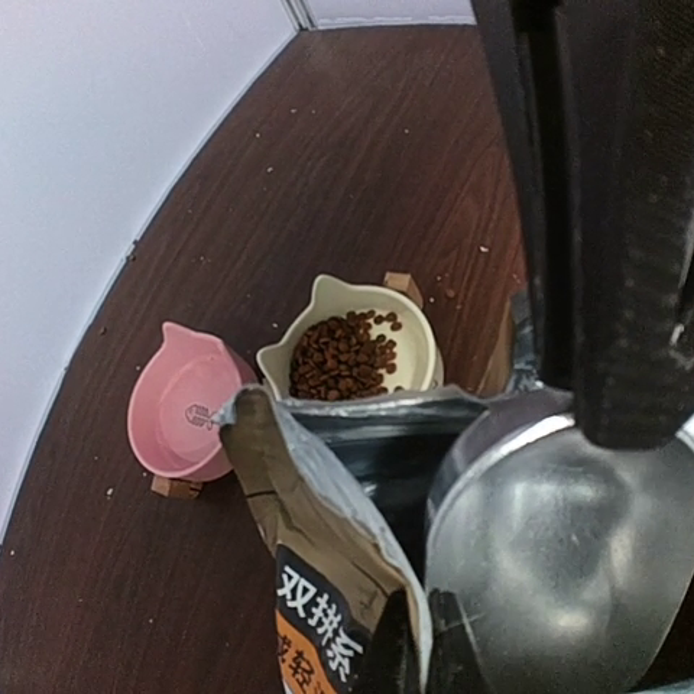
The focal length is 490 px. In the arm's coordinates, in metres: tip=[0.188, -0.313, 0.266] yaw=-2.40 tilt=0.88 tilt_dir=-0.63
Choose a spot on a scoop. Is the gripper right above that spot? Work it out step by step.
Scoop: at (567, 541)
Where the gripper would land: (423, 613)
Offset right in the image: about 0.031 m
Offset up in the image: about 0.014 m
Image right, in the arm's axes = (cos(yaw), sin(yaw)) = (cos(-2.40), sin(-2.40)) = (-0.737, -0.675)
Image up, in the arm's axes = (-sin(yaw), cos(yaw)) = (0.675, -0.737)
Move = offset right * image right + offset up * image up = 0.031 * (-0.737, -0.675) + 0.014 * (0.675, -0.737) = (-0.013, -0.031) m
Target = tip + move = (0.188, -0.313) + (-0.013, -0.031) = (0.175, -0.344) m
Distance to move = sqrt((-0.013)^2 + (-0.031)^2) = 0.034 m
Lined up (within 0.02 m)? 0.034 >= 0.02, so no
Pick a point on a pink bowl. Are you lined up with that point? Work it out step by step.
Pink bowl: at (194, 375)
Where the gripper would land: (423, 613)
Offset right in the image: about -0.268 m
Offset up in the image: about 0.172 m
Image right, in the arm's axes = (cos(yaw), sin(yaw)) = (cos(-2.40), sin(-2.40)) = (-0.737, -0.675)
Image up, in the arm's axes = (-sin(yaw), cos(yaw)) = (0.675, -0.737)
Move = offset right * image right + offset up * image up = -0.268 * (-0.737, -0.675) + 0.172 * (0.675, -0.737) = (0.314, 0.054) m
Target = tip + move = (0.188, -0.313) + (0.314, 0.054) = (0.502, -0.259) m
Distance to move = sqrt(0.314^2 + 0.054^2) = 0.319 m
Lined up (within 0.02 m)? 0.319 >= 0.02, so no
